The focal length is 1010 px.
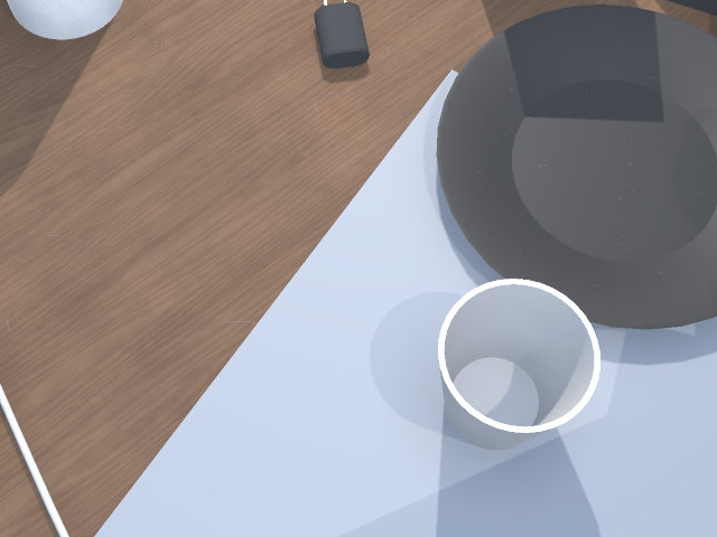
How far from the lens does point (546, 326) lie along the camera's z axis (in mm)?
523

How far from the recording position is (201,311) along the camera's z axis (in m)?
0.580

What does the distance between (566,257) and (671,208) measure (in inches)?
2.97

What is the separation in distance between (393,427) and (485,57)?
0.240 meters

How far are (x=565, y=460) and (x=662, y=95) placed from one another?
245 mm

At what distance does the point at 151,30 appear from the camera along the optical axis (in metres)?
0.658

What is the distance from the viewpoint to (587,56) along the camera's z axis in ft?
2.118

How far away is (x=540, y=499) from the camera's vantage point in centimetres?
54.0

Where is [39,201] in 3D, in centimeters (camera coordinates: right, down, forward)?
(-19.1, -4.0, 60.6)

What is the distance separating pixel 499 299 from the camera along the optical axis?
0.513 m

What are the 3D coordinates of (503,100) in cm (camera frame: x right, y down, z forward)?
(9.0, -10.4, 63.0)

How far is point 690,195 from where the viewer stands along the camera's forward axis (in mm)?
613

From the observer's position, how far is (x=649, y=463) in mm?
550

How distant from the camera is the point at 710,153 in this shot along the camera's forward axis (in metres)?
0.625

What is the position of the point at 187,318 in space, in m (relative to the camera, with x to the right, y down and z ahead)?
(-0.098, 0.029, 0.578)
